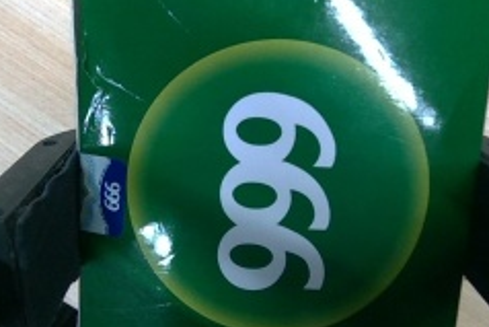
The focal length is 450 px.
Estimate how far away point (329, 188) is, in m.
0.08
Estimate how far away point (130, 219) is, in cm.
8.3
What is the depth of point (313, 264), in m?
0.08
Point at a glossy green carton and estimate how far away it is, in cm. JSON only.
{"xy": [282, 83], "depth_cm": 7.8}
